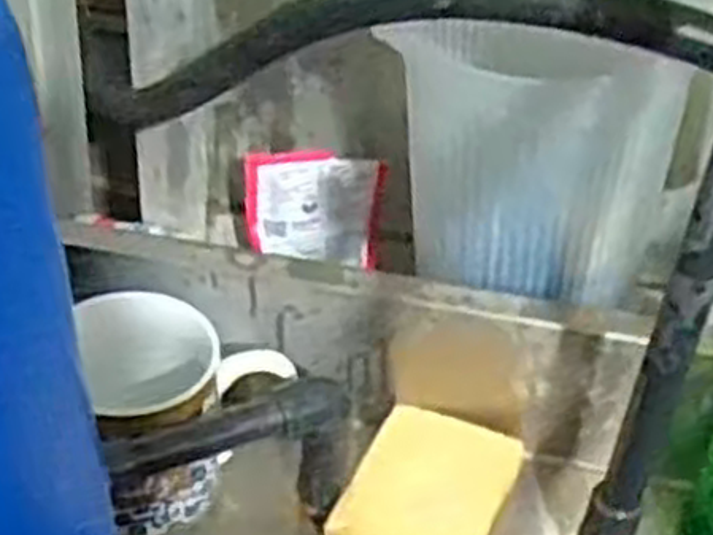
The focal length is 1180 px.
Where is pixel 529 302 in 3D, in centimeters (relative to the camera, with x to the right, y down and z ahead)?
(9.1, 1.8, 62.0)

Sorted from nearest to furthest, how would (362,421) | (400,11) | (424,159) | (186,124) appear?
(400,11), (424,159), (362,421), (186,124)

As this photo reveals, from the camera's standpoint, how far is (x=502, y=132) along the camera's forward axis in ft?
1.830

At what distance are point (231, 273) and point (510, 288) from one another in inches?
5.91

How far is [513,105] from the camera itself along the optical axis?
1.790 feet

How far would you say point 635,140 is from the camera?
561mm

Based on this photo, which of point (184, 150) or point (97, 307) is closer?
point (97, 307)

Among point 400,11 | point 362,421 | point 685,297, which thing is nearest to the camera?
point 685,297

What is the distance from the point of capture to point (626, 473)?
1.877 ft

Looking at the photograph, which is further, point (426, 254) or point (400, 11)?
point (426, 254)

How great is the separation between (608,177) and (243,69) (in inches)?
7.65

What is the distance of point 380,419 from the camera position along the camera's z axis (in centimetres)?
66.9

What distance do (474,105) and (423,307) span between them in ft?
0.395

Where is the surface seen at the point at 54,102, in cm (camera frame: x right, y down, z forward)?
(-18.6, -10.2, 73.2)

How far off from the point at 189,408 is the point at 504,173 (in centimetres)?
19.1

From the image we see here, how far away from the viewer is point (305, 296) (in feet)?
2.083

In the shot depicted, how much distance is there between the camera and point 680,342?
19.79 inches

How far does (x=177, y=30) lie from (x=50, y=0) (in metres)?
0.077

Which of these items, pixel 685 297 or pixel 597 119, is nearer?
pixel 685 297

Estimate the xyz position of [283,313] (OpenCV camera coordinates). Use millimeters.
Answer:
(-40, 25, 642)

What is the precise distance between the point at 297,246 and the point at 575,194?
0.224 metres

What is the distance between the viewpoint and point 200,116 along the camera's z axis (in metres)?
0.755

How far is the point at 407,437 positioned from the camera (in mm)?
642
